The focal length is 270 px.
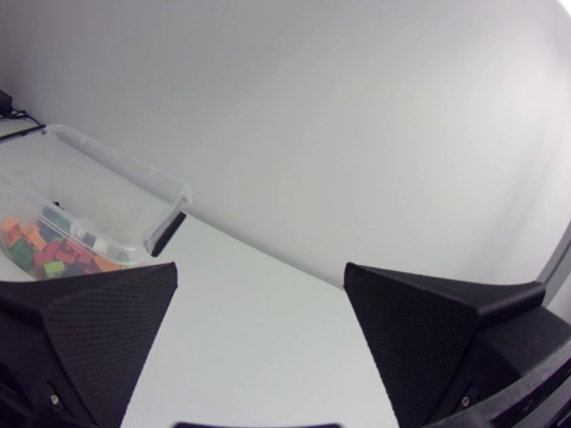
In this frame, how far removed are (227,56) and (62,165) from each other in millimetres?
404

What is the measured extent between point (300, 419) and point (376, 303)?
0.347 metres

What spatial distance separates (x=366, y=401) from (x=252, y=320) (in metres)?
0.257

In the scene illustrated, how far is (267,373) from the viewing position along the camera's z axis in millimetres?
358

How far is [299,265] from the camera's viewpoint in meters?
0.678

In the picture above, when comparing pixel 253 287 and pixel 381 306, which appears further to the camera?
pixel 253 287

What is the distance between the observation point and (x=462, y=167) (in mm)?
543

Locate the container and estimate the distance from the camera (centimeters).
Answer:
(98, 167), 34.6 centimeters

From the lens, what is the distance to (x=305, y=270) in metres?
0.680

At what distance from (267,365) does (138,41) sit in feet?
2.477

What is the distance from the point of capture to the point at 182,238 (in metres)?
0.545

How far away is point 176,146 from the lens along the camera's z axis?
594 mm

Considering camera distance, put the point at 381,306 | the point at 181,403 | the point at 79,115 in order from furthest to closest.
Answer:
the point at 79,115 → the point at 181,403 → the point at 381,306

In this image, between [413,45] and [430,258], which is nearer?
[413,45]

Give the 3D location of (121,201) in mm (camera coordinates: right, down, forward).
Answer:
(-254, -17, 368)

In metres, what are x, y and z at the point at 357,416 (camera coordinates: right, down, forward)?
(0.124, 0.331, 0.339)

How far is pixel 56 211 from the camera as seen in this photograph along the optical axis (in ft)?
0.609

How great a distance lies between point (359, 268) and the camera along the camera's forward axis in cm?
9.3
